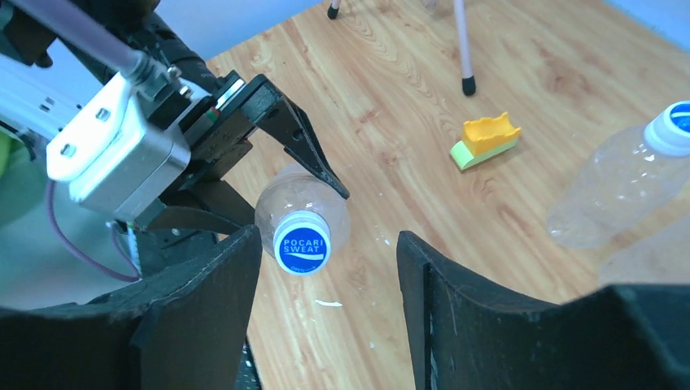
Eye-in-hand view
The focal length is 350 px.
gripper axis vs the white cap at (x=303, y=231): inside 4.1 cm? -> Yes
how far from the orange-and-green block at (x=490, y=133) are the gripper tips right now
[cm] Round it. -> Looks like 36 cm.
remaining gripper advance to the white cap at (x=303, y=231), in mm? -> Something like 17 mm.
